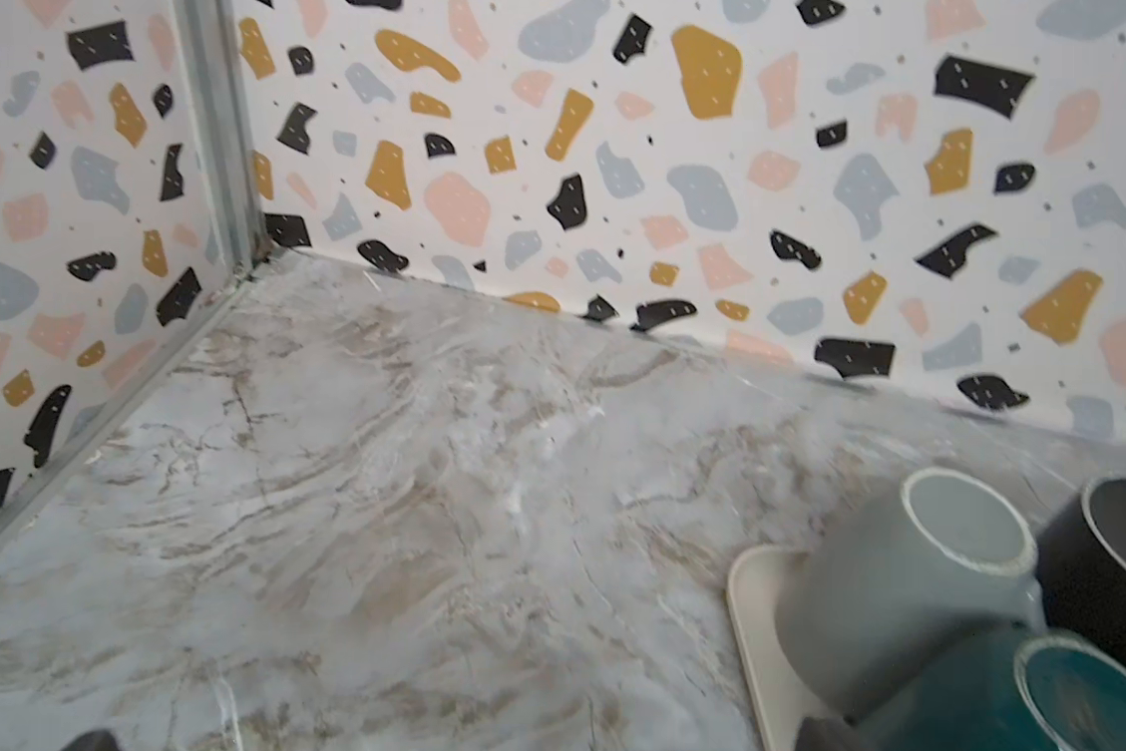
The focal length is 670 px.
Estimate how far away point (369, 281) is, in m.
0.56
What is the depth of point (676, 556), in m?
0.38
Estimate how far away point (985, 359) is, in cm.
49.4
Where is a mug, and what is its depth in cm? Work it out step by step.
Pixel: (918, 574)
Endpoints: (782, 647), (1025, 523)
Size in pixels = √((1025 - 782)² + (647 - 523)²) = 273 px
True size ≈ 11.6 cm
Depth = focal length × true size / size in pixels = 670 × 11.6 / 273 = 28.5 cm
